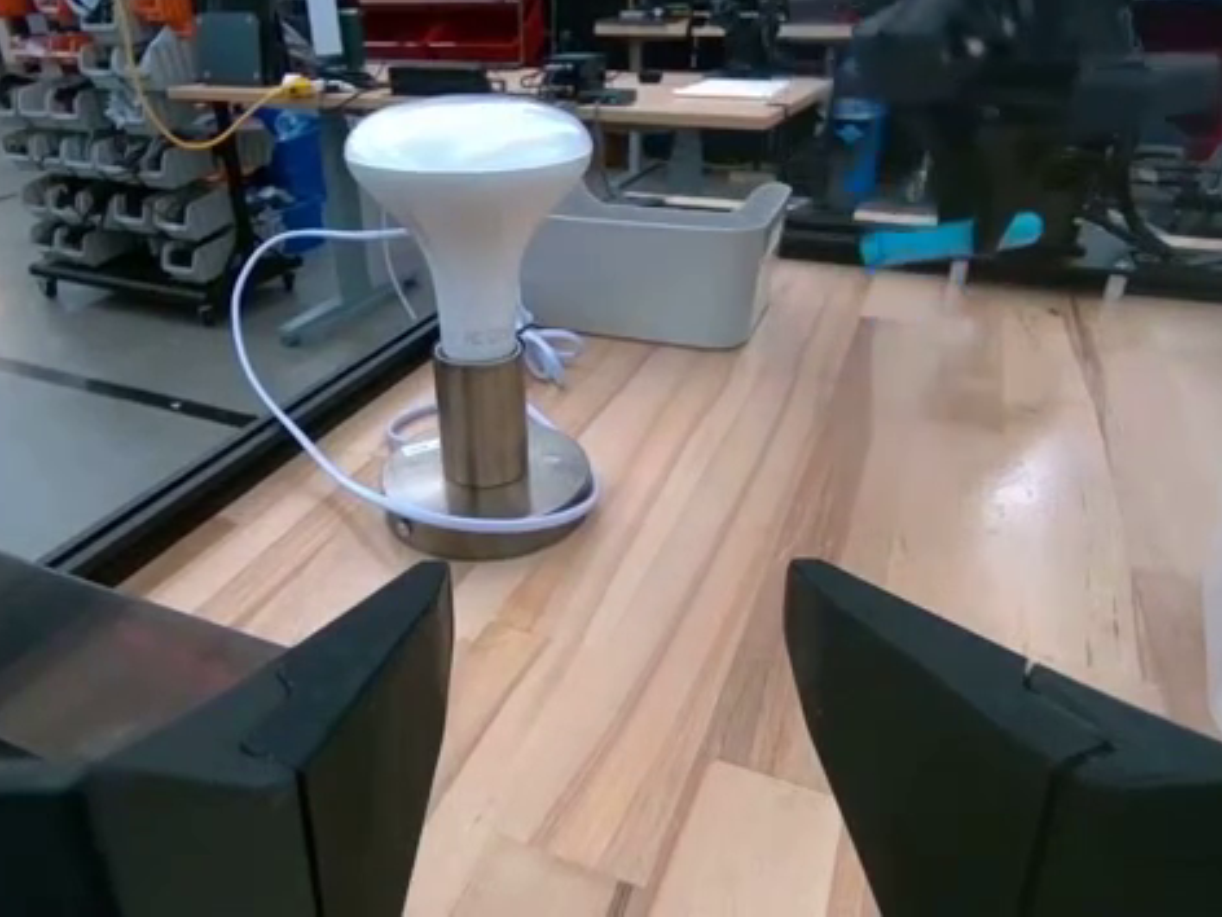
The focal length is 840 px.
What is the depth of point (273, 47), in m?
2.527
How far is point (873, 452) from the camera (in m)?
0.438
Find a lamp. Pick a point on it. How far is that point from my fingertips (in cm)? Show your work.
Where the fingertips would meet: pixel (628, 606), depth ≈ 11.0 cm
Lamp: pixel (467, 164), depth ≈ 29.2 cm
Ahead = object depth - fingertip depth = 29.2 - 11.0 = 18.2 cm
Right of the fingertips ≈ -3.9 cm
Down from the fingertips ≈ -12.2 cm
Straight-line distance = √(ahead² + right² + down²) = √(18.2² + (-3.9)² + (-12.2)²) = 22.3 cm
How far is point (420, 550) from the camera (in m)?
0.373
